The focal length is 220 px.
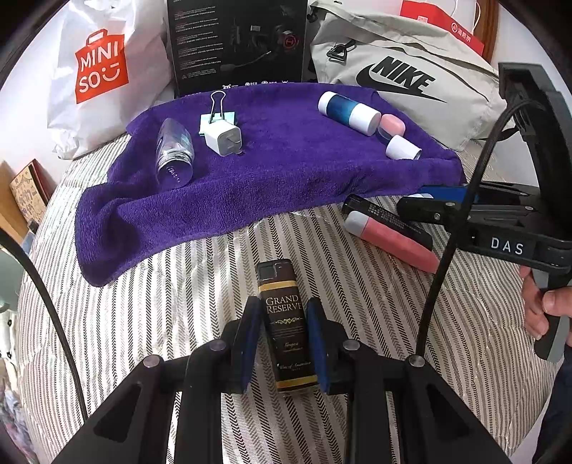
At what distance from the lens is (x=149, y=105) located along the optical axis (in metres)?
0.237

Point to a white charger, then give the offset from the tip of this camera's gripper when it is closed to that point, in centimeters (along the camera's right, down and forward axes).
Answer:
(223,137), offset (-5.4, -13.6, 4.8)

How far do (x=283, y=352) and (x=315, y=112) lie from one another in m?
0.283

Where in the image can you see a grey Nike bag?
(404, 74)

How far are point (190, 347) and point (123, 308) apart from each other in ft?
0.195

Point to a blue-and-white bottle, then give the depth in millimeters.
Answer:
(348, 110), 214 millimeters

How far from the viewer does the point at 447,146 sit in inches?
10.31

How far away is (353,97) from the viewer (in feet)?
0.869

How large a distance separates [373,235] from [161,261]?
150 mm

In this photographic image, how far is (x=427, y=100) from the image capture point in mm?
220

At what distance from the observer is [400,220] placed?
152 millimetres

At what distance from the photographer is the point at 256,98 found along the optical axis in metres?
0.247

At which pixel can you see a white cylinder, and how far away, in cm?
(402, 148), 18.4 cm

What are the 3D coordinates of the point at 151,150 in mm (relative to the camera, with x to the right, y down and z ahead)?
(-144, -106, 191)

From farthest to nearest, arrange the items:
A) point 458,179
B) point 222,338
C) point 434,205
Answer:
point 458,179, point 434,205, point 222,338

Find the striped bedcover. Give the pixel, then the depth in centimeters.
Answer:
[142, 321], 11.7 centimeters

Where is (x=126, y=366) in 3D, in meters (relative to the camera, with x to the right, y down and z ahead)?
(-0.100, 0.076, 0.099)

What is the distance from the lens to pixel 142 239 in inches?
5.33

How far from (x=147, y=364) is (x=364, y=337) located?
114 mm

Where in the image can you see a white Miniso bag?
(100, 71)

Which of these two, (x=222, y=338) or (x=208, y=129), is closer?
(x=222, y=338)

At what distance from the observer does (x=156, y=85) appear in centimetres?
22.2

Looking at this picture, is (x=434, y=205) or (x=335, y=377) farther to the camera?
(x=434, y=205)
